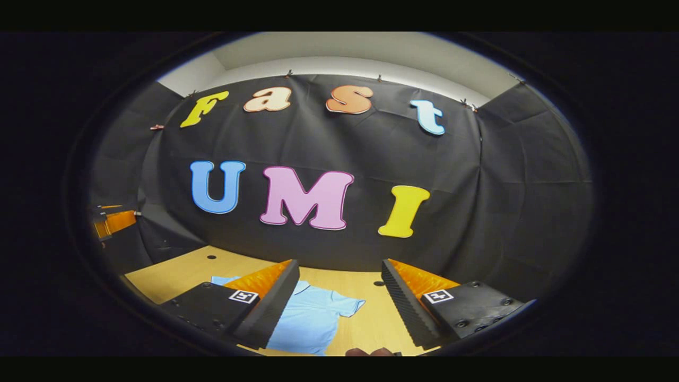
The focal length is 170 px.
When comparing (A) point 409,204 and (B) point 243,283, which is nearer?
(B) point 243,283

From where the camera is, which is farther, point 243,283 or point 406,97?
point 406,97

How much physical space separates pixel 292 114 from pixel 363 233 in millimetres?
712

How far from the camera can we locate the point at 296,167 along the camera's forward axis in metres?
0.706

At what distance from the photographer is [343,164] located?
716 mm

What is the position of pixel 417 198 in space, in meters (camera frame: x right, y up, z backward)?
(0.367, -0.018, -0.740)

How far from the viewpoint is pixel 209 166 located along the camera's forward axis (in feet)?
1.994

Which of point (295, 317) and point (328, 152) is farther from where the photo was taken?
point (328, 152)

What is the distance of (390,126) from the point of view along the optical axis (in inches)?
27.57

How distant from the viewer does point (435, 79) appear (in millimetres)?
815

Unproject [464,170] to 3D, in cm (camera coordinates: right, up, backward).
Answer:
(68.6, 15.5, -74.1)

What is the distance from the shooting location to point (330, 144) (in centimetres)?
70.6

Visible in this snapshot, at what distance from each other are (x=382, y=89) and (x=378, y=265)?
1043 mm

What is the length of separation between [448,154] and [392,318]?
911mm

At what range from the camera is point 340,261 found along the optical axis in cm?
77.7

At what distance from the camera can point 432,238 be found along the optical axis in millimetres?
778

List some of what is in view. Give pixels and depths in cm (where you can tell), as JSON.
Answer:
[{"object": "tabletop", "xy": [175, 270]}, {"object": "shirt", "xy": [313, 318], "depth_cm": 42.8}]

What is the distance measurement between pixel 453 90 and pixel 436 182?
0.914m
